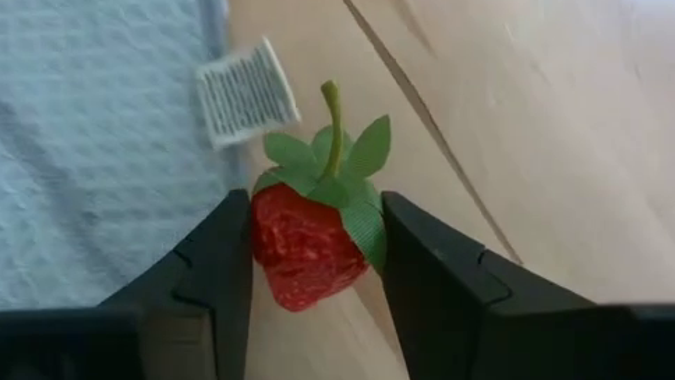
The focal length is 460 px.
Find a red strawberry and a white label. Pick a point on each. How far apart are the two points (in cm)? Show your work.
Red strawberry: pixel (299, 245), depth ≈ 9.5 cm
White label: pixel (246, 94), depth ≈ 12.7 cm
Gap in the image plane ≈ 3.7 cm
Depth gap = 12.7 - 9.5 = 3.2 cm
Straight-line distance = sqrt(gap in the image plane^2 + depth gap^2) = sqrt(3.7^2 + 3.2^2) = 4.9 cm
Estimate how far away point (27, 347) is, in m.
0.03
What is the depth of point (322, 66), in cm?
13.7
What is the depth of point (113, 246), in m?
0.12
